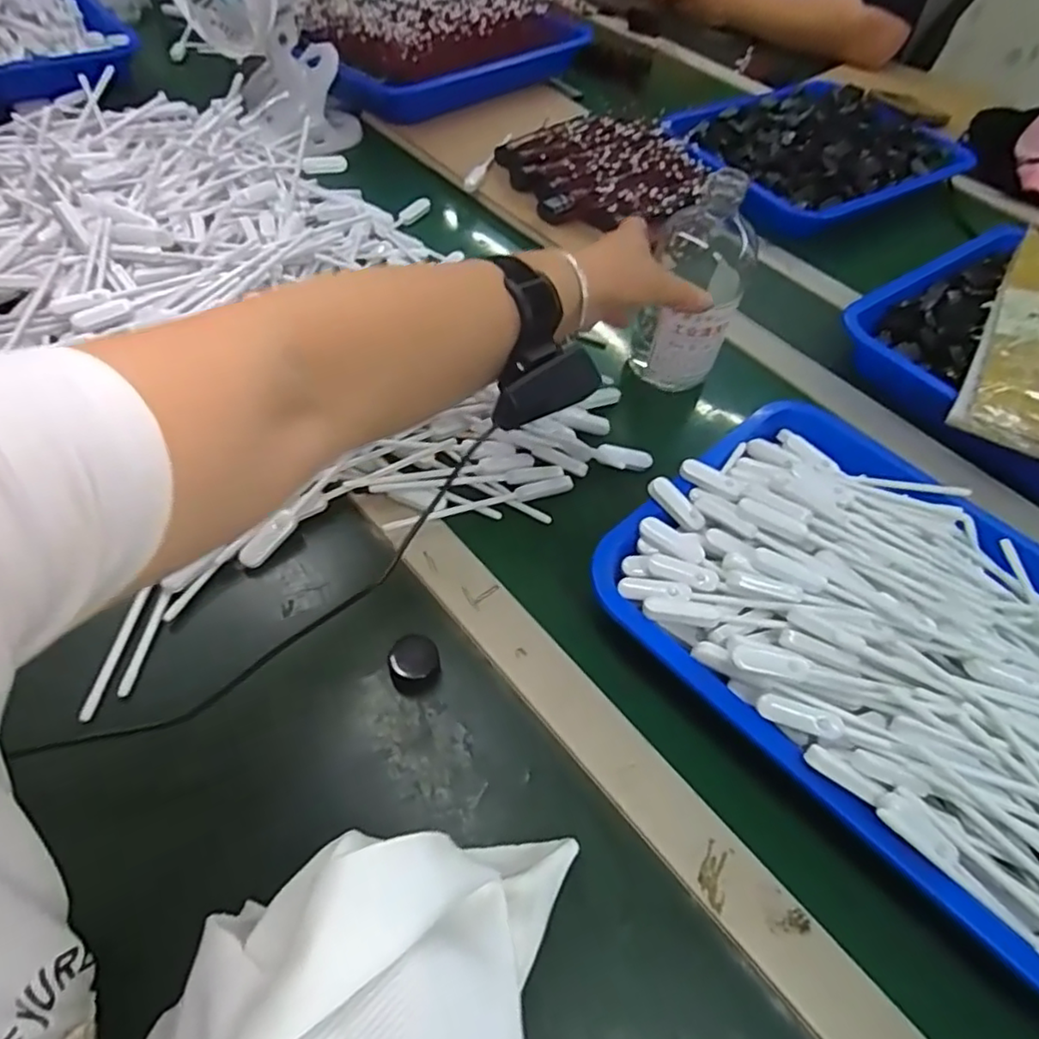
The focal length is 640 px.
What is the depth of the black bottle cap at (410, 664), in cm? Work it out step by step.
Edge pixels: (413, 634), (413, 694)
Actual span ~ 3.6 cm
Span in the image = 694 - 634 = 60 px
Distance from the camera = focal length * actual span / span in the image = 640 * 3.6 / 60 = 38.4 cm
